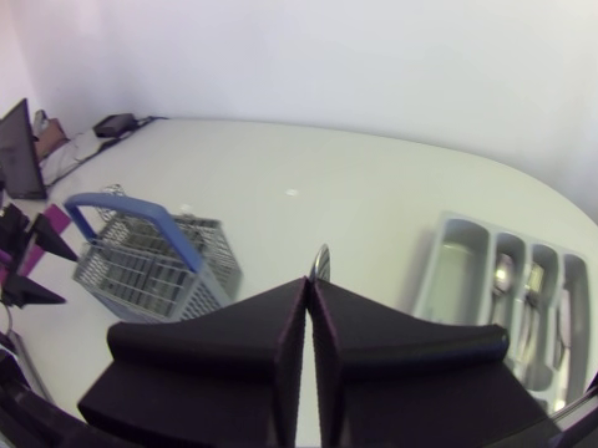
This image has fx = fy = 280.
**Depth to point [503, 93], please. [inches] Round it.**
About 18 inches

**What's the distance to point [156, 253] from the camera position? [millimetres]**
About 329 millimetres

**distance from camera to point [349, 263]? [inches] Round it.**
About 17 inches

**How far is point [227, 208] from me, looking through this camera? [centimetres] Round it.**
About 55 centimetres

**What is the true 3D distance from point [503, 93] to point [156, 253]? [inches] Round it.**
About 28 inches

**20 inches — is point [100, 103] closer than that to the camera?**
Nope

